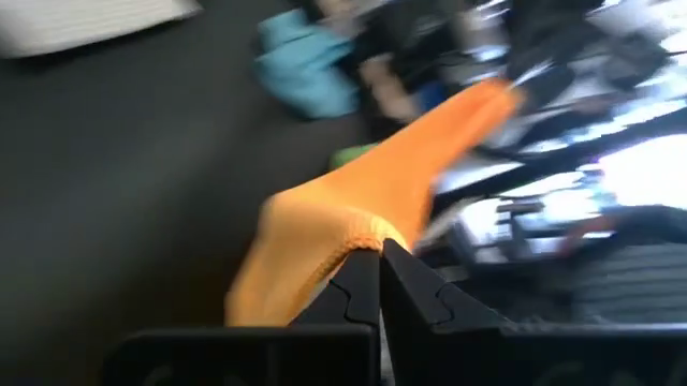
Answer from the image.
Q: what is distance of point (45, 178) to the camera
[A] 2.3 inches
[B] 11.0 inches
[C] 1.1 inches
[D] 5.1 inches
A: B
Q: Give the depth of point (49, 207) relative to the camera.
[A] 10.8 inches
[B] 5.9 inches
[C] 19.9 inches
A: A
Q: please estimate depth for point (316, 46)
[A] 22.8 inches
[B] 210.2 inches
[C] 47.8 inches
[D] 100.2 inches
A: A
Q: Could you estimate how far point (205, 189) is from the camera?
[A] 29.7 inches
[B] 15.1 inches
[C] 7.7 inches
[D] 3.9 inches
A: B
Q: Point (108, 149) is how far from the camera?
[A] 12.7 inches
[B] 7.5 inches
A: A
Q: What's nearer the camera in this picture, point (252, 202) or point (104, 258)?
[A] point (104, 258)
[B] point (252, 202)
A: A
